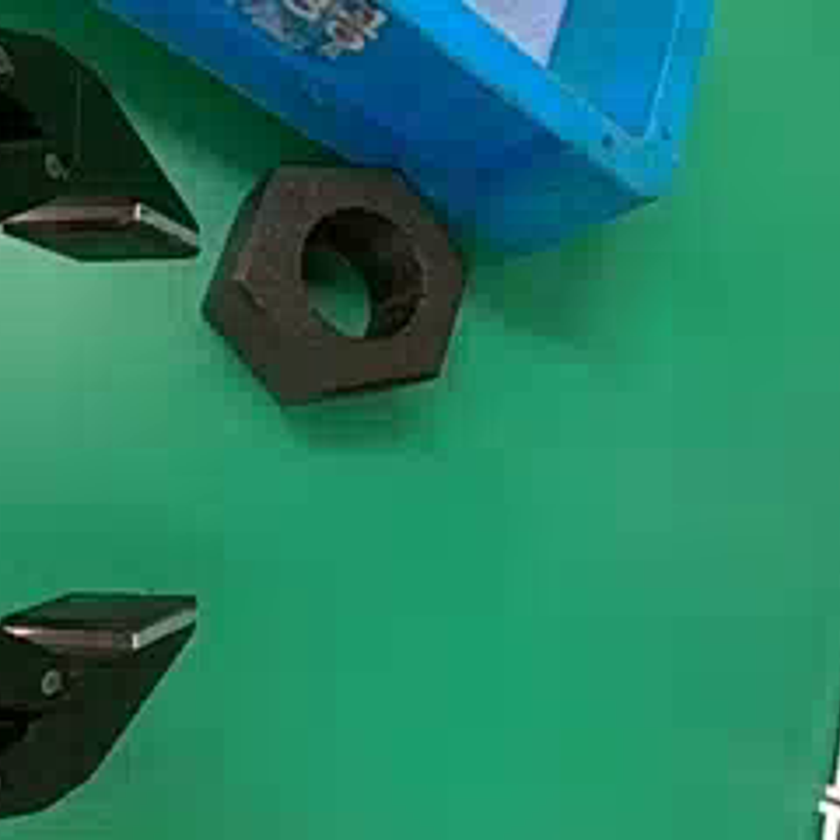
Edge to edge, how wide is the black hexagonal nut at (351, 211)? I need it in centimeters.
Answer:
9.6 centimeters
